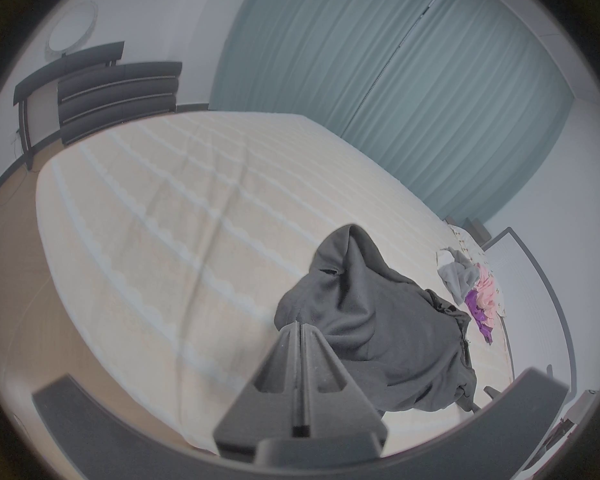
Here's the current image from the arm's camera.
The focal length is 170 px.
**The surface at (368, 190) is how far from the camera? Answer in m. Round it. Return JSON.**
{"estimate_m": 0.58}

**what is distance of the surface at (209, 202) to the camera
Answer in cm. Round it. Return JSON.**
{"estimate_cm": 23}

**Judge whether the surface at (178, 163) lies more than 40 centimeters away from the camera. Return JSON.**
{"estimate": false}

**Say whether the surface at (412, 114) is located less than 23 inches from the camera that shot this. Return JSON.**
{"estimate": false}

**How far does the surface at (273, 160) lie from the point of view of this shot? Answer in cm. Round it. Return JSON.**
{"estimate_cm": 40}

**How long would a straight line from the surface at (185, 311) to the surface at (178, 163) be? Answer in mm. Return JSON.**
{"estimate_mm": 268}

